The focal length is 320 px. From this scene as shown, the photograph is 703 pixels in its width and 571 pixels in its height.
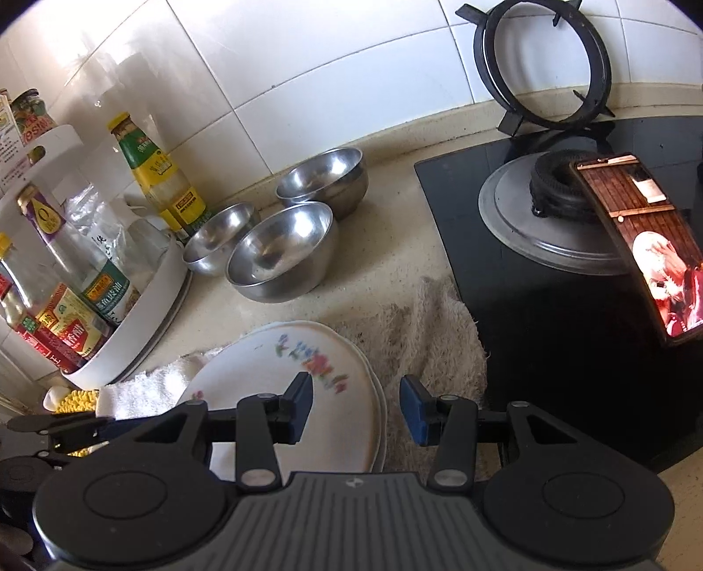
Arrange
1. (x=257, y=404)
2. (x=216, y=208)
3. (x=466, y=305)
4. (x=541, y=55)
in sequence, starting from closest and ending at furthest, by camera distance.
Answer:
1. (x=257, y=404)
2. (x=466, y=305)
3. (x=541, y=55)
4. (x=216, y=208)

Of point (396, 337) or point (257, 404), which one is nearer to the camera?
point (257, 404)

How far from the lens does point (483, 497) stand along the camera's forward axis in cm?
5.0

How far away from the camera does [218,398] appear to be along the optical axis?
0.197 metres

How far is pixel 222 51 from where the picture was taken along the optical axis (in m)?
0.324

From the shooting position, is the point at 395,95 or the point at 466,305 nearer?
the point at 466,305

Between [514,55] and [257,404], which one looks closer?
[257,404]

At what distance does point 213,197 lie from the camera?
49.7 centimetres

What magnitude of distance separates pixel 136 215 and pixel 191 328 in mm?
271

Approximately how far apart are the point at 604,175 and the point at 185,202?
0.505 meters

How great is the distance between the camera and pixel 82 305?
0.309m

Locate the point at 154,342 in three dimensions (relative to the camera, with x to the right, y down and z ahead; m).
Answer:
(-0.257, 0.049, 0.370)

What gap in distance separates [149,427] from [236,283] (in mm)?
220

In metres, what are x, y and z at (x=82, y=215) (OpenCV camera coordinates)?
(-0.373, -0.124, 0.328)

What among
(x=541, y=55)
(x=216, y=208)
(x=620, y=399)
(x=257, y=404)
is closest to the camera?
(x=257, y=404)

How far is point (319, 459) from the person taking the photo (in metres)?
0.139

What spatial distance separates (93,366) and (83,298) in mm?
86

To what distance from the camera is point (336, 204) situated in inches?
13.28

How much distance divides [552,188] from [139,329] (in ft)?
1.536

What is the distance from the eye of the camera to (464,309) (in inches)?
8.39

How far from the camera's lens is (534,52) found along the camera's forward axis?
1.011 ft

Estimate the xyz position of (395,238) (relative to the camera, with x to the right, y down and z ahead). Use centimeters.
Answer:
(4.2, -6.5, 31.4)

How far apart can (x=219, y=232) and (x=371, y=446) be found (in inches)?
14.80
